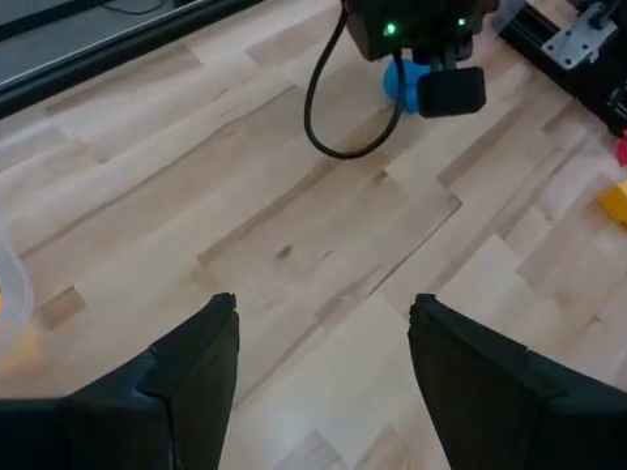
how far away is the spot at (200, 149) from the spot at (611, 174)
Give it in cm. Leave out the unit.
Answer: 51.3
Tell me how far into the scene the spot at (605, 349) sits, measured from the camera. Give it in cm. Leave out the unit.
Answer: 44.4
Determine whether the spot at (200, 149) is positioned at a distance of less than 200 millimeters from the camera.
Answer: no
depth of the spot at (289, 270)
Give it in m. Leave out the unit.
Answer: 0.397
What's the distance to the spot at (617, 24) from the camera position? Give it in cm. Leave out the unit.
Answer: 54.4
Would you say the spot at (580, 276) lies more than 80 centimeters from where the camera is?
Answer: no
